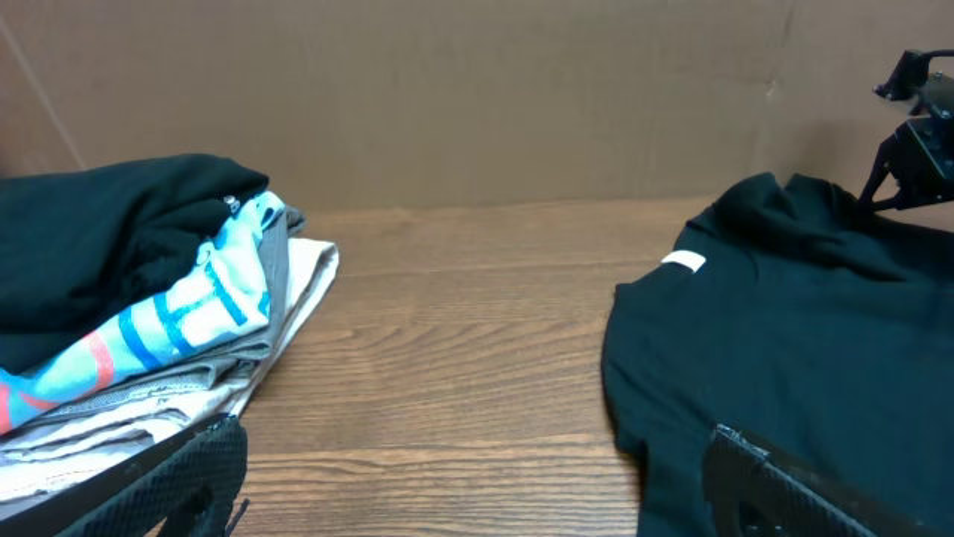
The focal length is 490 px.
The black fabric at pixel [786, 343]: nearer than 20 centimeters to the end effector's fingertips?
nope
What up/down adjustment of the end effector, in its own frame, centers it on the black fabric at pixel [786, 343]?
13.8 centimeters down
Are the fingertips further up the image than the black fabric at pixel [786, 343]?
nope
